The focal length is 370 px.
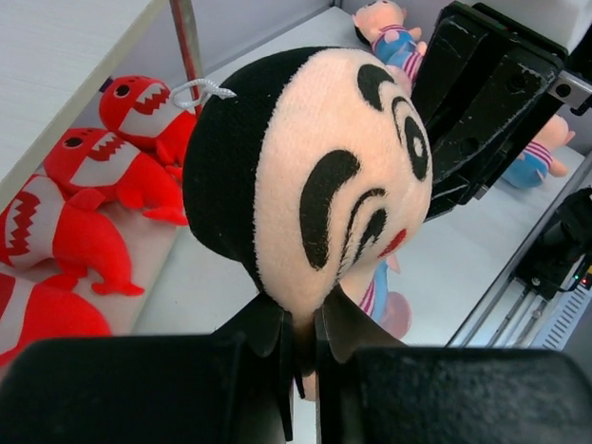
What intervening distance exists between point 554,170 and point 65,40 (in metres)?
0.763

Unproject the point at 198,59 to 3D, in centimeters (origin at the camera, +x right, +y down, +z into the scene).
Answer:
(-13.4, -22.4, 51.0)

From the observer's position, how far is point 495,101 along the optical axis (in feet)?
0.544

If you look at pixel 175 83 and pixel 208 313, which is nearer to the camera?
pixel 208 313

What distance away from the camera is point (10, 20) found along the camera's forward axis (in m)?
0.326

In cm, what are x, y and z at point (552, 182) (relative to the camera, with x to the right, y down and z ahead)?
(50.8, -7.8, 71.9)

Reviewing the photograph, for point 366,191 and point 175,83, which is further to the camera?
point 175,83

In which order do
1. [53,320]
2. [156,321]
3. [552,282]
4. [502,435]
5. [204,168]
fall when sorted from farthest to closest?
[552,282]
[156,321]
[53,320]
[204,168]
[502,435]

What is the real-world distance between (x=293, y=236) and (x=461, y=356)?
0.207ft

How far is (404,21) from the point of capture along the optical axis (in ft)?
2.973

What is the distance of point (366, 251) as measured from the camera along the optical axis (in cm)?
11.8

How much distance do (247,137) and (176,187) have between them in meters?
0.483

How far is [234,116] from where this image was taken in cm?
9.5

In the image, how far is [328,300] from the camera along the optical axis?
0.101 meters

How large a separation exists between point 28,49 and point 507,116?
1.185 feet

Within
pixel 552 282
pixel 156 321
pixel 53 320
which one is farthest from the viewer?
pixel 552 282

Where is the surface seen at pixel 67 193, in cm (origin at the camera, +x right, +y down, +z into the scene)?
(-29.9, -3.8, 48.8)

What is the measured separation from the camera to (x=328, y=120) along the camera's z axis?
3.68 inches

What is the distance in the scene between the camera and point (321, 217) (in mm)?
94

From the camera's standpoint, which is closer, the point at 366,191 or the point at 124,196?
the point at 366,191

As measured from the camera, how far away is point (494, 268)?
620 millimetres

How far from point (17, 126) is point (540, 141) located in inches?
30.38
